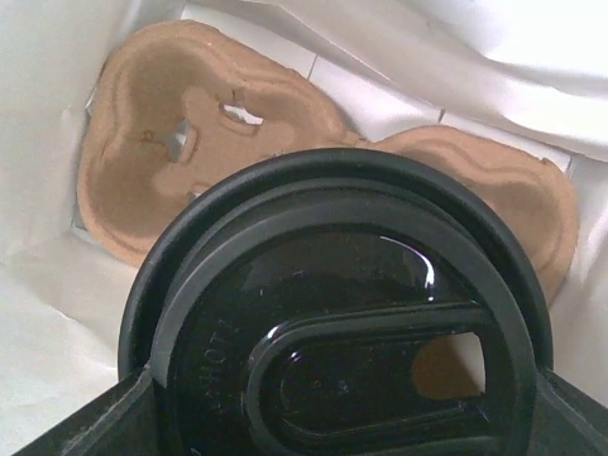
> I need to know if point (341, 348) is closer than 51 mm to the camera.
no
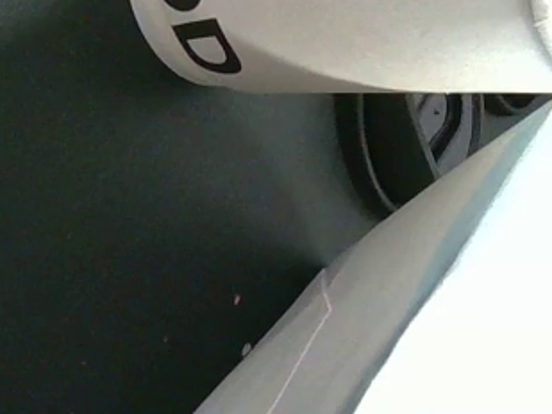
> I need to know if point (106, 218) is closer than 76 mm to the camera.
no
